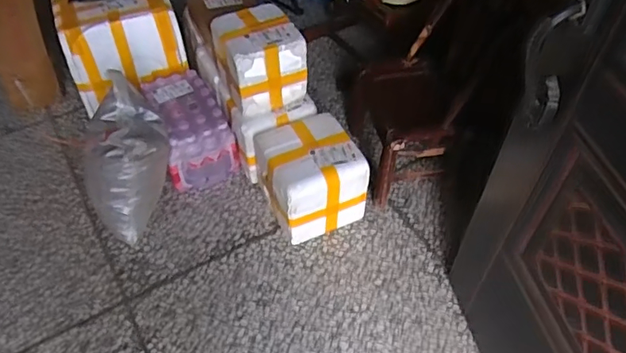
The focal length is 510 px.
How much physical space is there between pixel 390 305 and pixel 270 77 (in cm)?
73.1

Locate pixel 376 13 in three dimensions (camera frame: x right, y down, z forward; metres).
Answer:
(0.225, -0.578, 1.798)

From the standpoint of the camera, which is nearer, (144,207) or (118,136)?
(118,136)

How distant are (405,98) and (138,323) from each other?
103.9cm

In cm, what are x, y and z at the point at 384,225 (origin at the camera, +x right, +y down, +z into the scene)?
(22.7, 15.4, 159.6)

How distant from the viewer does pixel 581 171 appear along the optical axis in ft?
2.742

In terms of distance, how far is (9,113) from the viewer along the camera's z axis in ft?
5.770

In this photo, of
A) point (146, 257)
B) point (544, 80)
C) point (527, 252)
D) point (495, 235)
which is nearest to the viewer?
point (544, 80)

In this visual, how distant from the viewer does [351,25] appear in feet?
6.571

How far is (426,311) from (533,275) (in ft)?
1.488

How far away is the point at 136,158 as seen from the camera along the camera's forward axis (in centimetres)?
139.3

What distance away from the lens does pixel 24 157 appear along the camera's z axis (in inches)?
66.59

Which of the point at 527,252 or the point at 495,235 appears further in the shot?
the point at 495,235

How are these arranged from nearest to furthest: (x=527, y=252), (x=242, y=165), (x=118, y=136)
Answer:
(x=527, y=252) → (x=118, y=136) → (x=242, y=165)

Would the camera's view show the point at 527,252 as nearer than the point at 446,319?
Yes

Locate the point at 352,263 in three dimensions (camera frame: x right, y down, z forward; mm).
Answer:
(118, 262, 1520)

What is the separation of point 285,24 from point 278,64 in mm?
117

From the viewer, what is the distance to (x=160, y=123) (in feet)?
4.897

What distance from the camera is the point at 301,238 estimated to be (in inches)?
60.58

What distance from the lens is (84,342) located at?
1361 millimetres

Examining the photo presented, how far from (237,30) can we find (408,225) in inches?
30.74

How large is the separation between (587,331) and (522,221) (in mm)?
243

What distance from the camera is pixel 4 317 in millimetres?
1405
